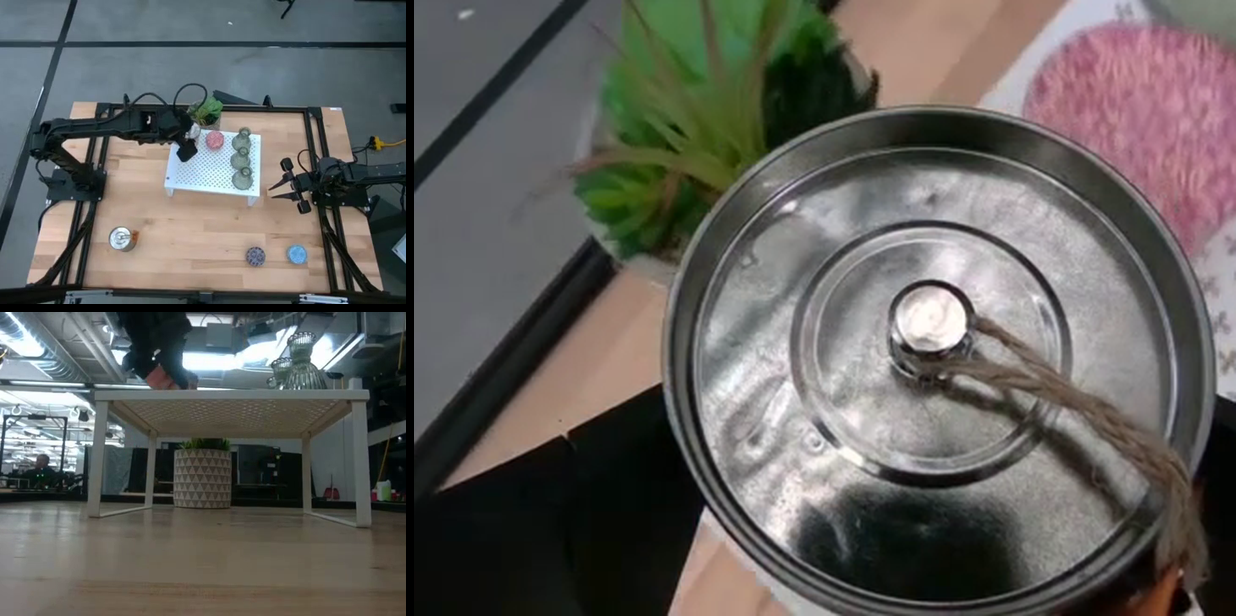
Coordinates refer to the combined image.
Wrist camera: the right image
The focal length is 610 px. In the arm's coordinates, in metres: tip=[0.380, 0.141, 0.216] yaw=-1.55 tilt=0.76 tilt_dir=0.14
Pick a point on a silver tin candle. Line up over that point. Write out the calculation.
Silver tin candle: pixel (941, 350)
Where the gripper would land: (921, 391)
Gap right in the picture: about 0.003 m
Gap up in the picture: about -0.001 m
Picture right, in the arm's axes = (cos(yaw), sin(yaw)) = (cos(-1.55), sin(-1.55)) = (0.021, -1.000)
Picture up, in the arm's axes = (-sin(yaw), cos(yaw)) = (1.000, 0.021)
Move = gap right * picture right + gap up * picture up = 0.003 * (0.021, -1.000) + (-0.001) * (1.000, 0.021) = (-0.001, -0.003) m
Target = tip + move = (0.380, 0.141) + (-0.001, -0.003) = (0.379, 0.138) m
Length of the move = sqrt((-0.001)^2 + (-0.003)^2) = 0.003 m
Lined up before the move (within 0.02 m)? 0.003 < 0.02, so yes
